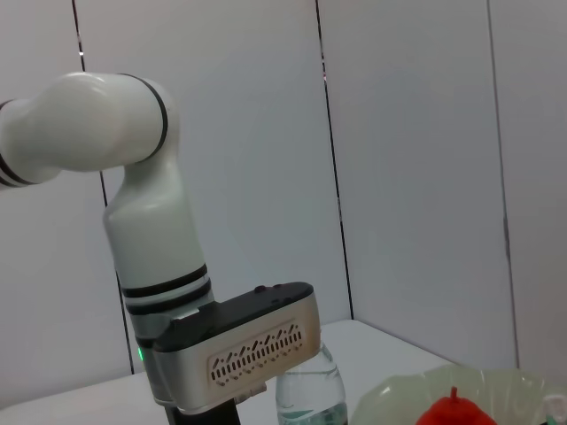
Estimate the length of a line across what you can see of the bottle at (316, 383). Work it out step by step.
True span ≈ 5.8 cm
Edges: (275, 383), (343, 383)
Span in pixels = 343 - 275 = 68 px
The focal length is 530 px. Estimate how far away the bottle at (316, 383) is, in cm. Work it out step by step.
Distance = focal length × true span / span in pixels = 530 × 5.8 / 68 = 45.2 cm
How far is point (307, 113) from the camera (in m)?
0.960
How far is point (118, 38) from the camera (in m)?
0.842
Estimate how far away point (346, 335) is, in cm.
92.0
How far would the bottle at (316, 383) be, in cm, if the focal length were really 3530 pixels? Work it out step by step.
Distance = focal length × true span / span in pixels = 3530 × 5.8 / 68 = 301.1 cm
